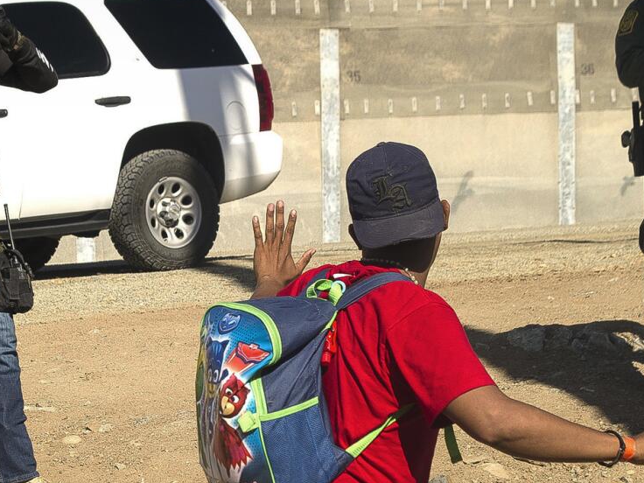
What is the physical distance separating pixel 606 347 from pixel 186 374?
6.96 ft

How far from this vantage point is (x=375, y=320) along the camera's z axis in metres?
2.40

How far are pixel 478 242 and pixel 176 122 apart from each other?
3.52m

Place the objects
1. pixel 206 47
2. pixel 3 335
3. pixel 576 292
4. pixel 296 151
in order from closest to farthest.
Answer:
1. pixel 3 335
2. pixel 576 292
3. pixel 206 47
4. pixel 296 151

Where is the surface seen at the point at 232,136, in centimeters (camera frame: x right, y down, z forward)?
(-65, -76, 972)

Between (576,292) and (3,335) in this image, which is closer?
(3,335)

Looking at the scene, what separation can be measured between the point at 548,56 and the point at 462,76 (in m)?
1.20

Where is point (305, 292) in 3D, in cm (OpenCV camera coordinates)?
(-3, 10, 262)

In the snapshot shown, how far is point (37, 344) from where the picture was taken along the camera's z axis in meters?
7.26

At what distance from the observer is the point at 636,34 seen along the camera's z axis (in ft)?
19.2

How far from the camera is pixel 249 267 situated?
31.7 feet

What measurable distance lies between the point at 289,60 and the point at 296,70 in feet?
0.48

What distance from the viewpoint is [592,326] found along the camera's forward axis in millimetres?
7099

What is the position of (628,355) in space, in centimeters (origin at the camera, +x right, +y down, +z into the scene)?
(154, 57, 667)

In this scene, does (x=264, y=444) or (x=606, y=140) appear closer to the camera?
(x=264, y=444)

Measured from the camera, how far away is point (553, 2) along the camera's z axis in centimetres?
1759

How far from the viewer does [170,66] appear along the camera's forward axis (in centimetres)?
947

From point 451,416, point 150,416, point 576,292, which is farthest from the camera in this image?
point 576,292

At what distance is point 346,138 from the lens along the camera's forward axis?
55.9 ft

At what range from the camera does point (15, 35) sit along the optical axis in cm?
470

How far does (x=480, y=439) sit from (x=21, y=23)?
23.7 ft

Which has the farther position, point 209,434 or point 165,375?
point 165,375

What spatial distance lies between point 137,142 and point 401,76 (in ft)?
27.1
